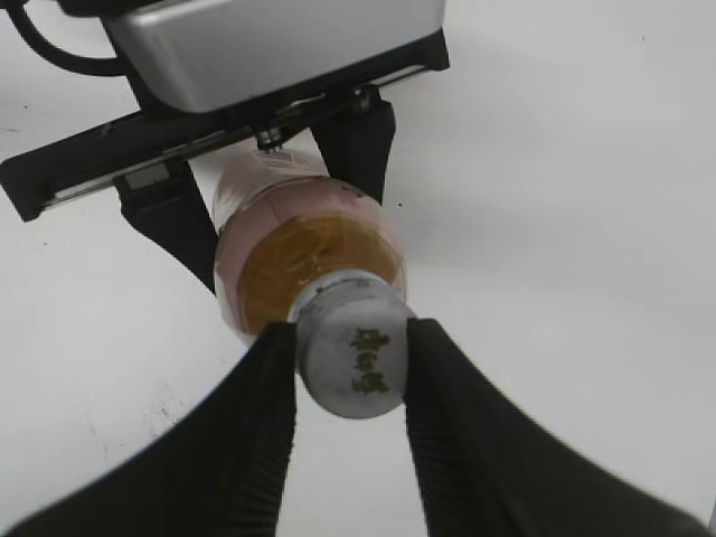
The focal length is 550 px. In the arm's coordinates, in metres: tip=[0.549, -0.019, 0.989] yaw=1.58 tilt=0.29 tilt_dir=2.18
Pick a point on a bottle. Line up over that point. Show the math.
Bottle: pixel (314, 252)
Going straight down, the gripper lands at: (355, 363)
Error right in the image ≈ -0.004 m
Error up in the image ≈ 0.019 m
Image right, in the arm's axes = (cos(yaw), sin(yaw)) = (cos(1.58), sin(1.58)) = (-0.009, 1.000)
Image up, in the arm's axes = (-sin(yaw), cos(yaw)) = (-1.000, -0.009)
Move = error right × image right + error up × image up = -0.004 × (-0.009, 1.000) + 0.019 × (-1.000, -0.009) = (-0.019, -0.004) m
Target = tip + move = (0.549, -0.019) + (-0.019, -0.004) = (0.530, -0.023) m
Length of the move = √((-0.019)² + (-0.004)²) = 0.019 m
Lined up to begin with (within 0.02 m)? 0.019 < 0.02, so yes
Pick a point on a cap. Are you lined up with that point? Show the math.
Cap: pixel (356, 358)
Going straight down, the gripper lands at: (355, 363)
Error right in the image ≈ -0.003 m
Error up in the image ≈ 0.006 m
Image right, in the arm's axes = (cos(yaw), sin(yaw)) = (cos(1.58), sin(1.58)) = (-0.009, 1.000)
Image up, in the arm's axes = (-sin(yaw), cos(yaw)) = (-1.000, -0.009)
Move = error right × image right + error up × image up = -0.003 × (-0.009, 1.000) + 0.006 × (-1.000, -0.009) = (-0.006, -0.003) m
Target = tip + move = (0.549, -0.019) + (-0.006, -0.003) = (0.543, -0.022) m
Length of the move = √((-0.006)² + (-0.003)²) = 0.007 m
Lined up (within 0.02 m)? 0.007 < 0.02, so yes
